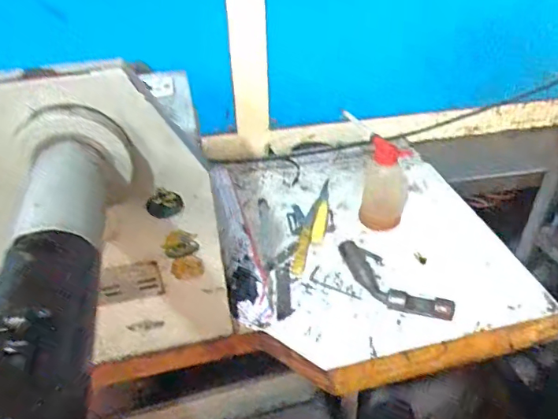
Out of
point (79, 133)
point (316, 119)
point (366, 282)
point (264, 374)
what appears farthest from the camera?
point (264, 374)

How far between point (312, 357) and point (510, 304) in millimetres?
245

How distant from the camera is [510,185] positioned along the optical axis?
0.928 meters

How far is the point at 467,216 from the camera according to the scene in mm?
712

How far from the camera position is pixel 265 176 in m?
0.801

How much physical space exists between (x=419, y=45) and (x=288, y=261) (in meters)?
0.619

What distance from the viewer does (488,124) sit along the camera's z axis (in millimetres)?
1029

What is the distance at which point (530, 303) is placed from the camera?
1.867ft

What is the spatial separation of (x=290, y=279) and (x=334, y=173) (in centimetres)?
25.2

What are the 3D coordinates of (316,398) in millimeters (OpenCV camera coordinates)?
(95, 478, 1221)

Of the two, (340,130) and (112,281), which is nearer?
(112,281)

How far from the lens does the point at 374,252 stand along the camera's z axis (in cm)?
64.5

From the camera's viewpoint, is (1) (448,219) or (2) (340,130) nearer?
(1) (448,219)

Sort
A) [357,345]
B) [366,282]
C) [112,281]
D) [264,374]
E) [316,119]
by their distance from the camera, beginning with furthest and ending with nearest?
[264,374]
[316,119]
[366,282]
[357,345]
[112,281]

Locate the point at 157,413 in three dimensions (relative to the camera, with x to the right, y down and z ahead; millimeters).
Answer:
(-268, 448, 1062)

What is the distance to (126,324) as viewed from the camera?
496mm

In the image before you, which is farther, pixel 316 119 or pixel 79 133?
pixel 316 119

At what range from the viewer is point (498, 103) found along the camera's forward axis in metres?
1.024

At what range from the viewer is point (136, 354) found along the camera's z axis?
536 mm

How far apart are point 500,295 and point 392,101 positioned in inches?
22.44

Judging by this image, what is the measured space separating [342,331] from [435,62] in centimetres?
70.3

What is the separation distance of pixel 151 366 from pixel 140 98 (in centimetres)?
33.5

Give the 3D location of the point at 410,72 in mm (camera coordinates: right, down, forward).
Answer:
(279, -292, 1025)
